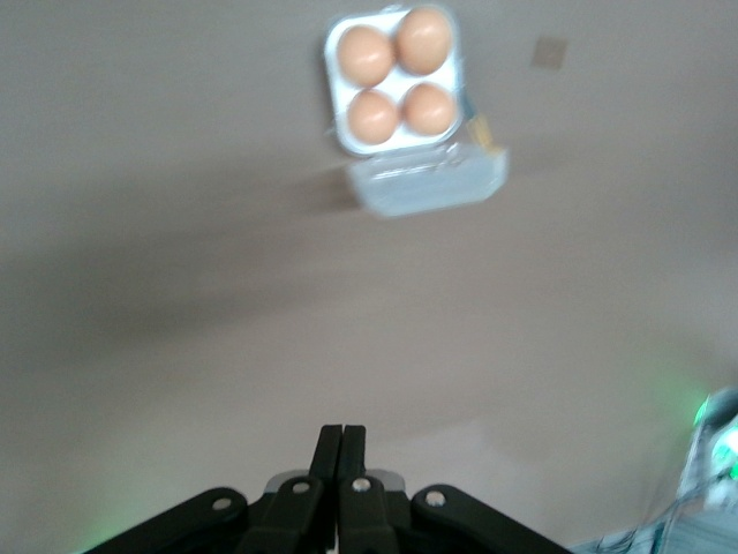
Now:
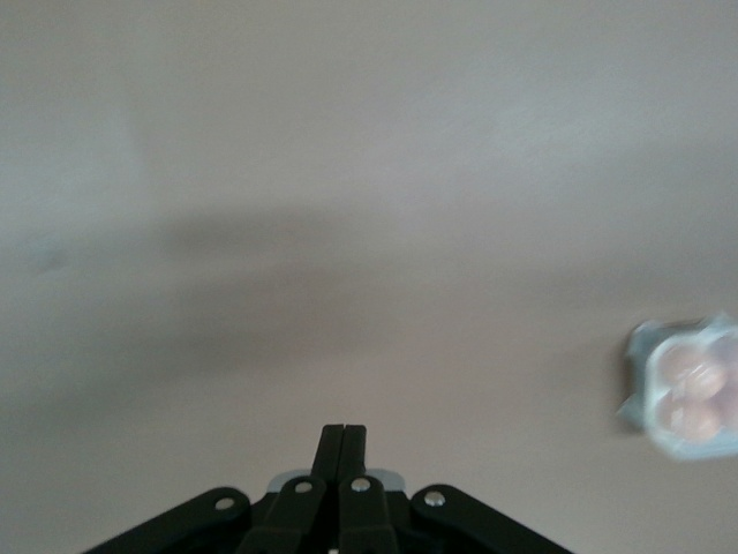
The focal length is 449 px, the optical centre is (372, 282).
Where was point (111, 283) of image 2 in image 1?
out of view
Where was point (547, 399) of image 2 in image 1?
[240, 117]
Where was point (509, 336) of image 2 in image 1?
[173, 31]
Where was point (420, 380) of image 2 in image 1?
[76, 90]
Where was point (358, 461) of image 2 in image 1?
on the gripper
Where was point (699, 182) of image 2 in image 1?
out of view
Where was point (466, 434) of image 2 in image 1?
[154, 161]
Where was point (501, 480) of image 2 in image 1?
[210, 217]
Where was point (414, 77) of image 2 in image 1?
out of view
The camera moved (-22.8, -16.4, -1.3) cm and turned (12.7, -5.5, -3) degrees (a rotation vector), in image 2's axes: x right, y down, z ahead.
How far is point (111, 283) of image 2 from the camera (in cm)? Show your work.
Same point in image 1: out of view, so can't triangulate
Depth by eye ≈ 35.7 cm
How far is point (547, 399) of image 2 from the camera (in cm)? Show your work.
Same point in image 1: (240, 117)
Lens distortion: small
Corrected for the turn = (240, 117) rotated by (-12.7, 5.5, 3) degrees = (297, 220)
Shift in x = 297 - 547 = -250 px
Pixels from centre = 297 - 372 = -75 px
Depth = (focal length × move right - pixels from centre × move ahead) / shift = (449 × (-22.8) - (-75) × (-1.3)) / (-250) = (-10237.2 - 97.5) / (-250) = -10334.7 / (-250) = 41.3 cm
